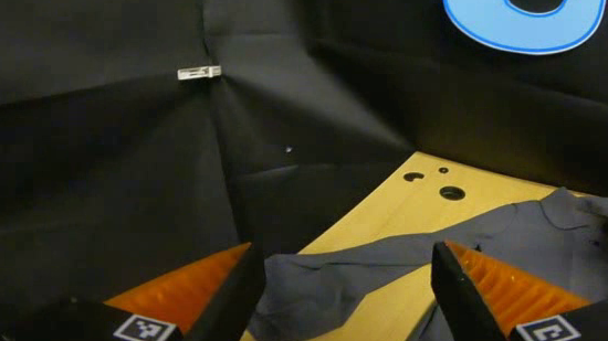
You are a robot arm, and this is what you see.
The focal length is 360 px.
The distance from the camera to the spot at pixel x=262, y=93 is 73.6cm.
Relative to the camera, the spot at pixel x=450, y=117 sits at a depth of 67.0cm.
The spot at pixel x=268, y=27 sits 69.2cm from the camera.
The distance from the camera to the spot at pixel x=352, y=28 is 65.6cm.
The distance between the lens and the spot at pixel x=333, y=295 is 45.8cm.
As far as I can tell, the spot at pixel x=189, y=48 is 63.9cm from the camera.
The distance between the lens and the spot at pixel x=432, y=36 is 56.4cm.
